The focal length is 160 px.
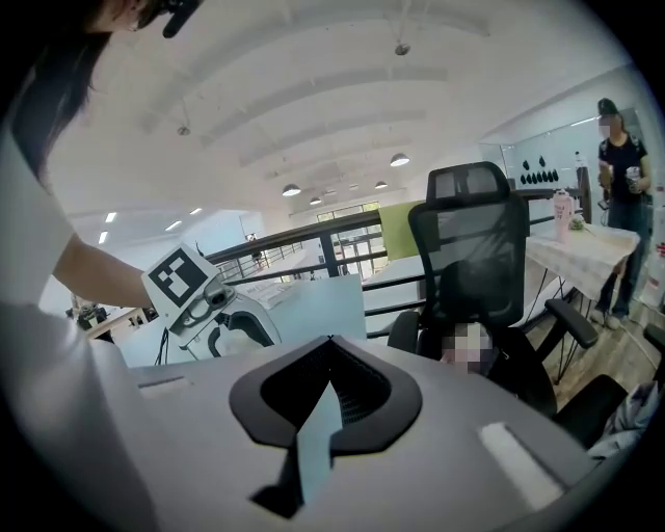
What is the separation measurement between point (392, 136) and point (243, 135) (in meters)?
4.00

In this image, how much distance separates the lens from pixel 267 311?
1.719ft

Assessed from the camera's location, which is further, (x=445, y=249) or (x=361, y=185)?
(x=361, y=185)

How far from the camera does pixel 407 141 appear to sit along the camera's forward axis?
3.97 meters

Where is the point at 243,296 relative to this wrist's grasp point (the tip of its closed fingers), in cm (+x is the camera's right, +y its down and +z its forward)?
(-12.6, 0.3, 10.3)

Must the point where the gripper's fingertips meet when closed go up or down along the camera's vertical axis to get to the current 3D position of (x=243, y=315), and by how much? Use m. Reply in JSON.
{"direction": "down", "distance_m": 0.028}

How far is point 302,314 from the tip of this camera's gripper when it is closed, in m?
0.39

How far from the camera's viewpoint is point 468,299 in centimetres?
52.8

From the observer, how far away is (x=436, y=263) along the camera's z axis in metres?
0.60

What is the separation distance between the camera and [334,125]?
3.26 m

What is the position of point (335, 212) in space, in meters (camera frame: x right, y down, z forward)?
(0.045, -1.935, 6.403)

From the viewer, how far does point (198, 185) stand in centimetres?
295.7

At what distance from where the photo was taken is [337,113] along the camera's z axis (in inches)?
112.99

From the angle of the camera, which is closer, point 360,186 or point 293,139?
point 293,139

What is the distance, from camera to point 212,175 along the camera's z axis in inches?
127.16

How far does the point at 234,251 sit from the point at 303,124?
12.613 feet

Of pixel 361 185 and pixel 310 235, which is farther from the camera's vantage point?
pixel 361 185

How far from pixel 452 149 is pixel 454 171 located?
12.865ft

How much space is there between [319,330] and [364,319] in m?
0.12

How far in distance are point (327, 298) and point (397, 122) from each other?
15.886 ft

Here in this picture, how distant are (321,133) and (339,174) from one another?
1950 millimetres

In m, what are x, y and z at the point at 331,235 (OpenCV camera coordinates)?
(-0.011, -0.125, 0.829)

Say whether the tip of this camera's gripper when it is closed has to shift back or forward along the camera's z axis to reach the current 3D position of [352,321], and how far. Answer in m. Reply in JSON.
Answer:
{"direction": "forward", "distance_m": 0.273}

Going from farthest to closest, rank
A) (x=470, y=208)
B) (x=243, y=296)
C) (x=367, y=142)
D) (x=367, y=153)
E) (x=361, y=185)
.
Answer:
(x=361, y=185)
(x=367, y=153)
(x=367, y=142)
(x=470, y=208)
(x=243, y=296)

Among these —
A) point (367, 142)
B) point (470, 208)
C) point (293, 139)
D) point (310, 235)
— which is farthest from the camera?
point (367, 142)

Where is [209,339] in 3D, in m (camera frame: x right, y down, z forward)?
(-0.155, 0.101, 0.153)

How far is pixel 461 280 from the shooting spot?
0.54m
